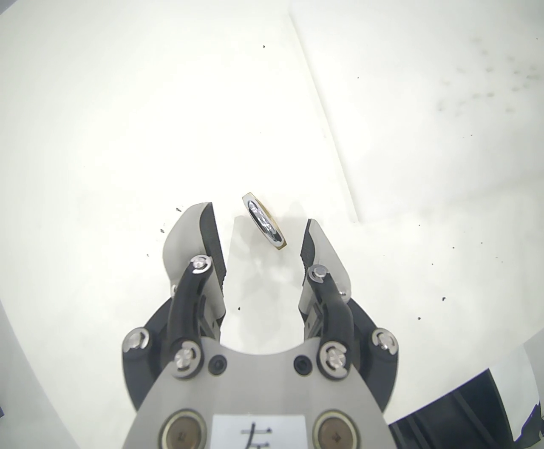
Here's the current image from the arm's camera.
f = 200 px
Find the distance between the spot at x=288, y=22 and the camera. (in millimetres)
171 mm

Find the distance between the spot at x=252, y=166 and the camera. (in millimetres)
174 mm

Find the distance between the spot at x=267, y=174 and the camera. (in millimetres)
173 mm

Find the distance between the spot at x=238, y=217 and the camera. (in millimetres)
176 mm

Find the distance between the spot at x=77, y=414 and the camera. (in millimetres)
189 mm

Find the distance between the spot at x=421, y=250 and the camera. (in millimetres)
167 mm

